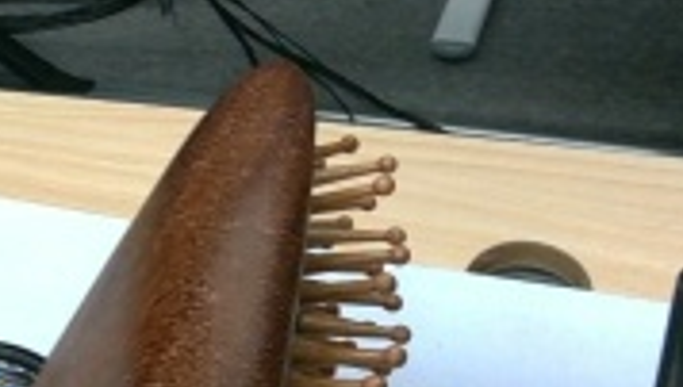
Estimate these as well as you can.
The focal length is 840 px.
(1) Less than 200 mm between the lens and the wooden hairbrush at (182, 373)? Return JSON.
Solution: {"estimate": true}
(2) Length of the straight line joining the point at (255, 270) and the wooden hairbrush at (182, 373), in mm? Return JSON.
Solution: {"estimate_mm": 15}
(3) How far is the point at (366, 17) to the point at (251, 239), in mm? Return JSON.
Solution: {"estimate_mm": 1478}
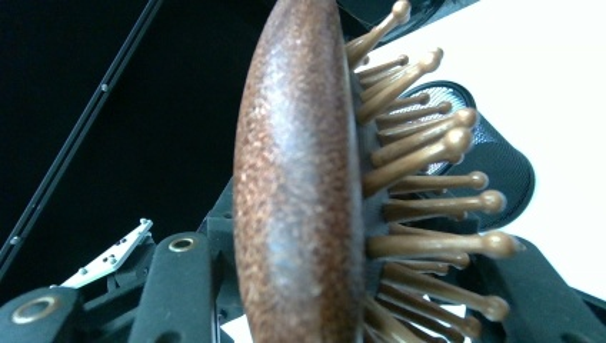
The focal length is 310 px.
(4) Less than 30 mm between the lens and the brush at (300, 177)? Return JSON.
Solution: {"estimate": false}
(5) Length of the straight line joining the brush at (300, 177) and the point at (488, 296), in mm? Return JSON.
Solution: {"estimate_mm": 45}
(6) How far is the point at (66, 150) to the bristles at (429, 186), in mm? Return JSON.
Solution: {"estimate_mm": 1217}
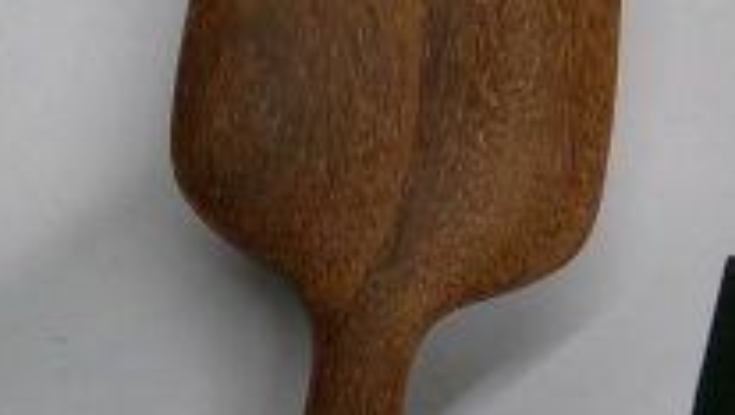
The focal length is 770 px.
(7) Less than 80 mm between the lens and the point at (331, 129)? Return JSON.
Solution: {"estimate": false}
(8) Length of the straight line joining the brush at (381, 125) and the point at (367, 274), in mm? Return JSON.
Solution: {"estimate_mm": 27}
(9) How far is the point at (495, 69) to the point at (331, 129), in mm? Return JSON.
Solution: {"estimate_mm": 32}
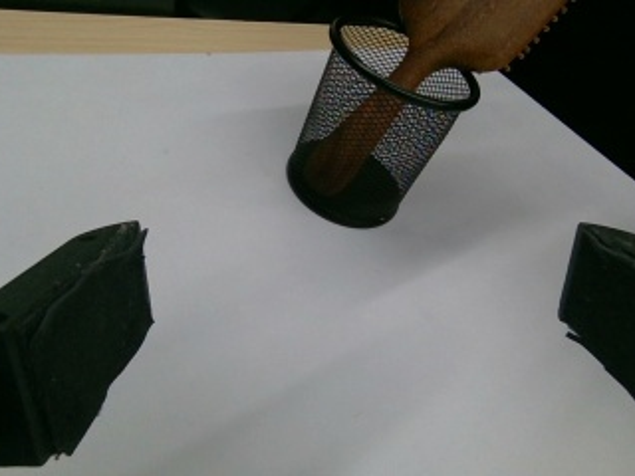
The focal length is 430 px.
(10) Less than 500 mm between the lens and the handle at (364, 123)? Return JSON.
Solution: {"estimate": true}
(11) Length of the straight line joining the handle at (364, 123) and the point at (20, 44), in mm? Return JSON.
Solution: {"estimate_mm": 276}
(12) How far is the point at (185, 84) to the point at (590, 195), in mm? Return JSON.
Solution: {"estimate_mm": 389}
